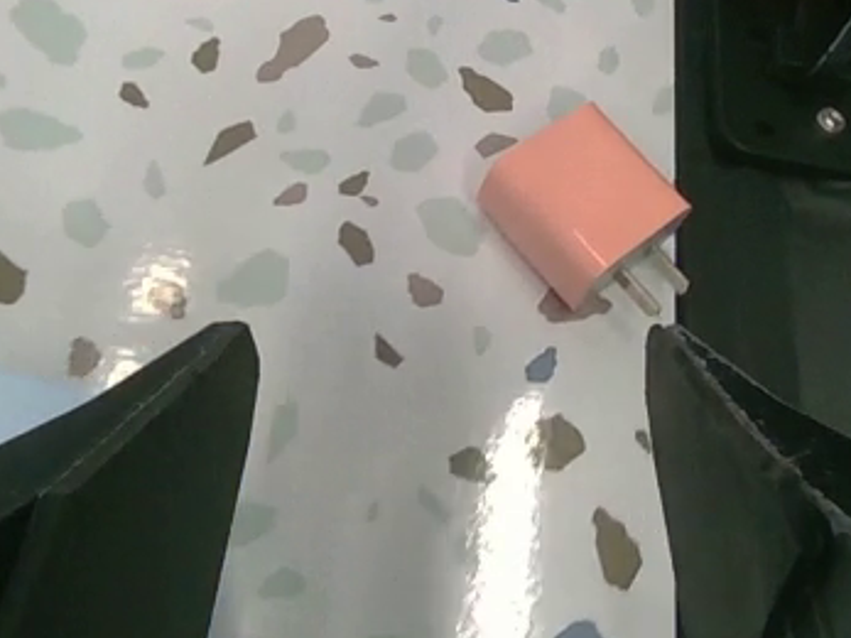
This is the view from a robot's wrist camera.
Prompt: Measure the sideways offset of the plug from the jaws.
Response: Right by 1.2 inches.

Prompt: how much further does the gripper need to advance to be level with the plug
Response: 3.4 inches.

